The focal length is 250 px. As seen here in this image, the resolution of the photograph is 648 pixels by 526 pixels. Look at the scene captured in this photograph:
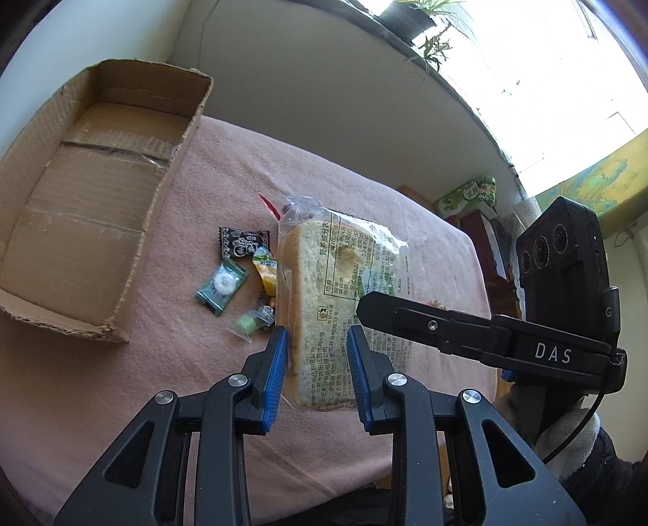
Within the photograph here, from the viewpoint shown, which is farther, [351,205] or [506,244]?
[506,244]

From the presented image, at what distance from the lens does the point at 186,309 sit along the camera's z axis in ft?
0.56

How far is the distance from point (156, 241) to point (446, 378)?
0.39 metres

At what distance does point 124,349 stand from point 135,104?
0.866 ft

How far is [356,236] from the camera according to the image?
0.14m

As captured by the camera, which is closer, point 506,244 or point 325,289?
point 325,289

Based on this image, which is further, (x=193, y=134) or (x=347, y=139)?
(x=347, y=139)

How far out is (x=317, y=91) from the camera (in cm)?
56.1

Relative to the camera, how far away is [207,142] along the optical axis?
0.23m

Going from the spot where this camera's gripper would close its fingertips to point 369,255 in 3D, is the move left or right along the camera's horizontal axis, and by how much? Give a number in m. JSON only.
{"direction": "right", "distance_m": 0.028}

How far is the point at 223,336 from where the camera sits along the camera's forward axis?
0.590 feet

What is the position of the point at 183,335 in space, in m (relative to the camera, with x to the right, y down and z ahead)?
(-0.102, 0.049, 0.162)

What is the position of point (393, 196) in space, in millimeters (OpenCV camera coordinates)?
(119, -118, 379)

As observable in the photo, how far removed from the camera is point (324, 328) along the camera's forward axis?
0.383 ft

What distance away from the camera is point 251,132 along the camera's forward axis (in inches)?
10.62

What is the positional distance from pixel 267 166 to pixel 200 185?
0.09m

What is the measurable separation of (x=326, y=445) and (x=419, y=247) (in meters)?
0.31

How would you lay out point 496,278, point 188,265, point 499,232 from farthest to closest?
point 499,232, point 496,278, point 188,265

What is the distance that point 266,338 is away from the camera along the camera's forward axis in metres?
0.20

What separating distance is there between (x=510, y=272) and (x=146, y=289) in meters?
1.48

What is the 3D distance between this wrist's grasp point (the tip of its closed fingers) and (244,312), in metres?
0.09

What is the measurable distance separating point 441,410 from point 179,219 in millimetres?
224

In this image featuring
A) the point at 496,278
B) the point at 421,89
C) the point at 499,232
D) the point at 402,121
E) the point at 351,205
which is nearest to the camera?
the point at 351,205

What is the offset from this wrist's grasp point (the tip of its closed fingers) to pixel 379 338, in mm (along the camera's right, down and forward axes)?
(35, 5, 6)

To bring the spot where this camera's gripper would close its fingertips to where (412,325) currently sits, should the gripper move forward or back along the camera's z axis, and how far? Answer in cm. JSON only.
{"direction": "back", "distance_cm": 3.0}

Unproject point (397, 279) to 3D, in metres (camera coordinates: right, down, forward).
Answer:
(0.047, 0.006, 0.145)

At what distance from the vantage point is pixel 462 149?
733 millimetres
